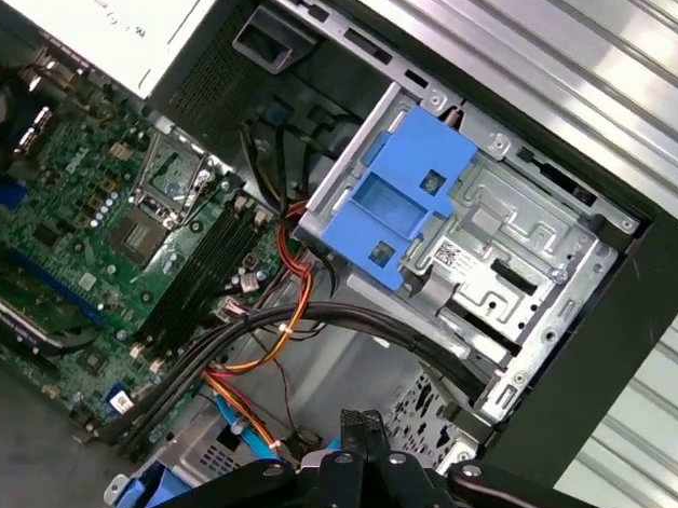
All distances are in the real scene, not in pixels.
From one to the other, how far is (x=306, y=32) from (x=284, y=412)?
299 millimetres

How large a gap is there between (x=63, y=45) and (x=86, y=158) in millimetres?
155

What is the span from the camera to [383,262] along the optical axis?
209 millimetres

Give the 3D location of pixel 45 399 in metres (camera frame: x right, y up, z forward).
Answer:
(-0.252, -0.125, 0.360)

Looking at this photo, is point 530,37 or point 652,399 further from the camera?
point 652,399

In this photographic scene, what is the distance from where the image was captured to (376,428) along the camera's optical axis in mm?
143

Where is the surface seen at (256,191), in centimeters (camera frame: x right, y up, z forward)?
(-7.2, 5.5, 37.3)

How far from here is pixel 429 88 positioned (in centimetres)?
21.2

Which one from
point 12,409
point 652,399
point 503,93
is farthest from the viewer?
point 652,399

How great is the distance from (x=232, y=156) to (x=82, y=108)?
13.4cm

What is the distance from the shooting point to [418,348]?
0.24 m

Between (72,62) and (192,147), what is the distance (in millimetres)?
113

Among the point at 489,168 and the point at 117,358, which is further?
the point at 117,358

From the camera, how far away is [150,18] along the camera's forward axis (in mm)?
226

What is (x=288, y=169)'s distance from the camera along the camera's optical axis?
374 mm

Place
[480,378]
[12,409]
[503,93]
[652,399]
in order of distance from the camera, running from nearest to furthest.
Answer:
[503,93], [480,378], [12,409], [652,399]

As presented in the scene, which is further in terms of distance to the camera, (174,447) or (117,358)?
(117,358)

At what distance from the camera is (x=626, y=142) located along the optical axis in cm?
20.6

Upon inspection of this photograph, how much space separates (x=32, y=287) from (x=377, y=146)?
0.988 feet

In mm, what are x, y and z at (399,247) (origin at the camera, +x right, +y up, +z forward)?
(29, 3, 206)

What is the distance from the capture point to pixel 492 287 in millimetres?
215

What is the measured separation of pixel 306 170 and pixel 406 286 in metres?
0.19

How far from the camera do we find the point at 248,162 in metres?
0.35
